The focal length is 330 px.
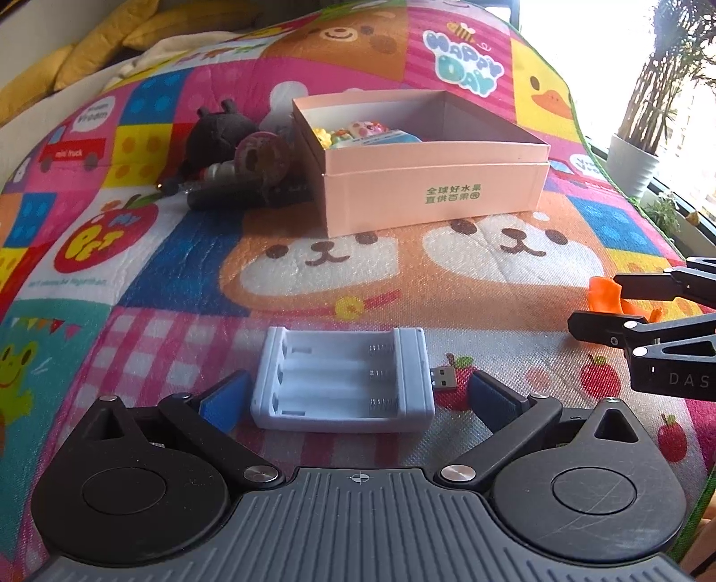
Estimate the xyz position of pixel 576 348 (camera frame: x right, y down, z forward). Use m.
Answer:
(0.128, 0.031, 0.165)

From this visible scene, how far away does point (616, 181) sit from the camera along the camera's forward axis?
120.3 cm

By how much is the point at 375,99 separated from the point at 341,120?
4.9 cm

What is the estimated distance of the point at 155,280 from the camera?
0.207 m

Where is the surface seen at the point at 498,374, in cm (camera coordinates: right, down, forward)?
(7.1, 4.0, 15.7)

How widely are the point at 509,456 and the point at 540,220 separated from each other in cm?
25.9

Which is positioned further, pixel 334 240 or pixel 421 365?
pixel 334 240

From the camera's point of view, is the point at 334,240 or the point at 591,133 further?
the point at 591,133

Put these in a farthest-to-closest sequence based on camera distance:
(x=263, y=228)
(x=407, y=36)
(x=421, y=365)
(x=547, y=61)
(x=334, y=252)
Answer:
(x=547, y=61)
(x=407, y=36)
(x=263, y=228)
(x=334, y=252)
(x=421, y=365)

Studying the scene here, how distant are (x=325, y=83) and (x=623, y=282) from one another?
1.258 ft

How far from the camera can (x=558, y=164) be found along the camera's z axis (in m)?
0.380

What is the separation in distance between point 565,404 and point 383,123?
13.65 inches

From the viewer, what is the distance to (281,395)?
0.131 metres

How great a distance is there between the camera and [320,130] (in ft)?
0.989

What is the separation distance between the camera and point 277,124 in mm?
360

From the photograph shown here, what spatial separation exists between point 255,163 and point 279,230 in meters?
0.090

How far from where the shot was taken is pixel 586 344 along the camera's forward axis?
167mm

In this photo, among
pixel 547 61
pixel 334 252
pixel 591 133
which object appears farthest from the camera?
pixel 591 133

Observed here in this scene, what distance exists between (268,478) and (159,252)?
0.231 metres

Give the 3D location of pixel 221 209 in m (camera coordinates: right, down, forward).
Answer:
(-0.122, -0.077, 0.276)

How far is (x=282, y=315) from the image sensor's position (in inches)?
7.27

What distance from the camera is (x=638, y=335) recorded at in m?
0.113
